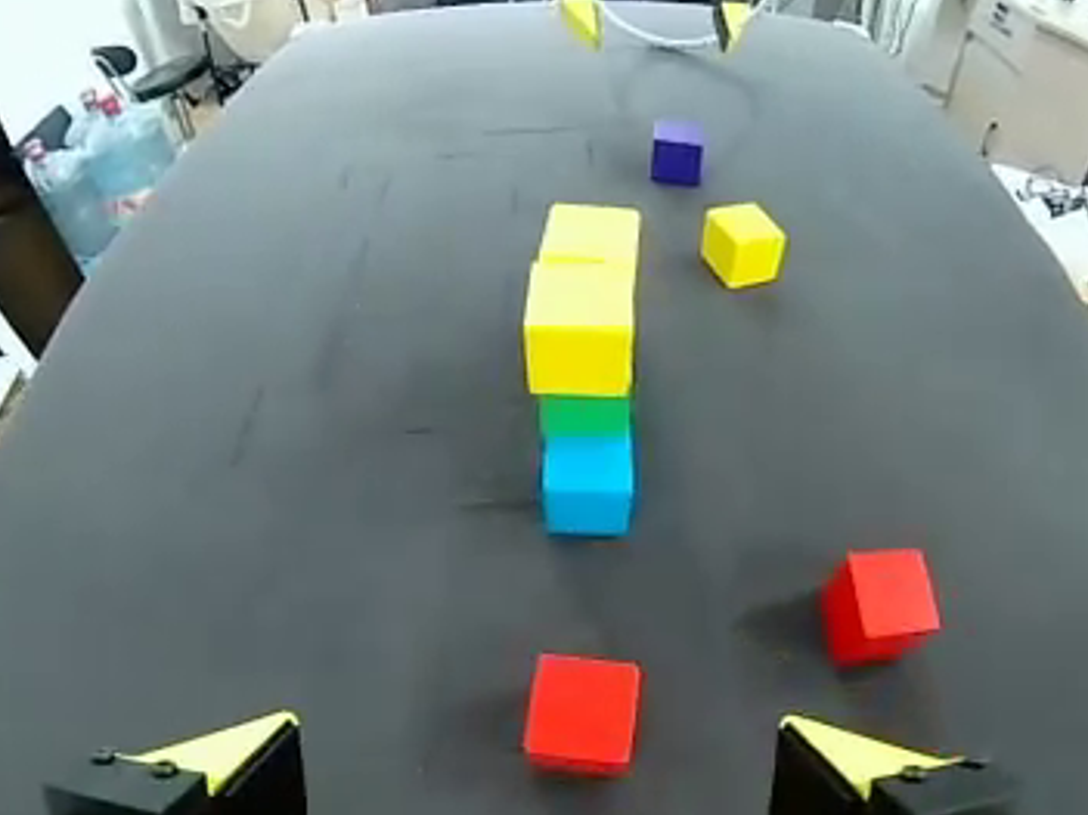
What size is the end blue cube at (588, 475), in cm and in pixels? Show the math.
Physical span ≈ 3.5 cm
Edge pixels: (588, 438), (588, 534)
Apparent span = 534 - 438 = 96 px
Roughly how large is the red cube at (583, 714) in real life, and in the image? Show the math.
Physical span ≈ 3.0 cm
Edge pixels: (528, 708), (633, 721)
Apparent span = √((633 - 528)² + (721 - 708)²) = 106 px
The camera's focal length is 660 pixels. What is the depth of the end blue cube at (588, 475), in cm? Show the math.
Depth = focal length × physical span / apparent span = 660 × 3.5 / 96 = 24.1 cm
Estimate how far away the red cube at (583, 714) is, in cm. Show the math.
Depth = focal length × physical span / apparent span = 660 × 3.0 / 106 = 18.7 cm
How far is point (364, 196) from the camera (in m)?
0.38
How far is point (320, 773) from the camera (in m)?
0.20
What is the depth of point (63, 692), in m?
0.21
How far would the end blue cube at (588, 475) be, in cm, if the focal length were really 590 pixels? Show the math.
Depth = focal length × physical span / apparent span = 590 × 3.5 / 96 = 21.5 cm
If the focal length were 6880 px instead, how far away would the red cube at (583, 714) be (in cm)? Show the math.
Depth = focal length × physical span / apparent span = 6880 × 3.0 / 106 = 194.7 cm
